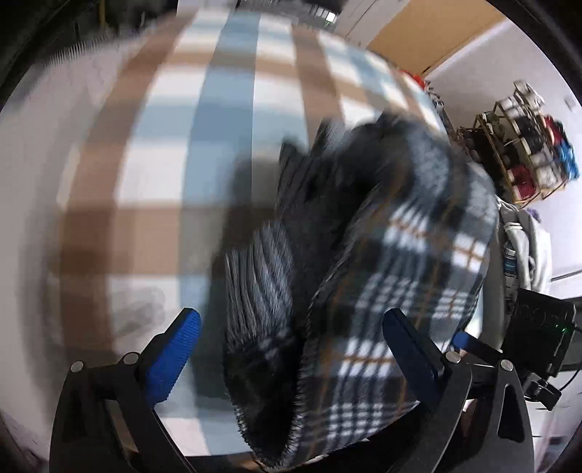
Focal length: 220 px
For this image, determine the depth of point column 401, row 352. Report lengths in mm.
86 millimeters or so.
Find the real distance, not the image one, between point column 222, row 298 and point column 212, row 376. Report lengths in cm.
Just about 7.0 centimeters.
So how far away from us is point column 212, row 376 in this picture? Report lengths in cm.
Its depth is about 16.4 centimeters.
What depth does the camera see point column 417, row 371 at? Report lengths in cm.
Its depth is about 6.8 centimeters.
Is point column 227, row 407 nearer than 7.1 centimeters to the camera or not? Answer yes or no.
no
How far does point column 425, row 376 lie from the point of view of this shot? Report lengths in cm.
Estimated at 6.1 centimeters.
